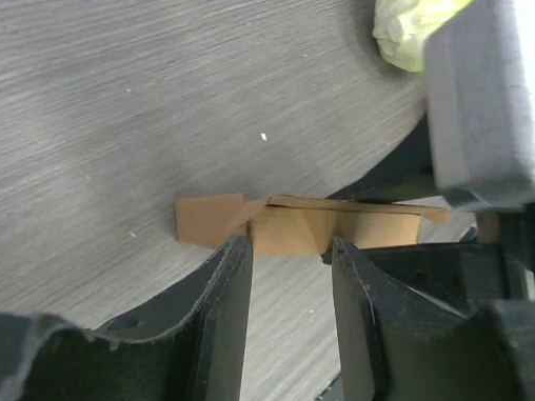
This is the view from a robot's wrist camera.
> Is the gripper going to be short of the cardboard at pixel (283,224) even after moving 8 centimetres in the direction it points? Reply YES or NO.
NO
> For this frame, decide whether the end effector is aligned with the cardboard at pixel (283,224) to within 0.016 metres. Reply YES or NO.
NO
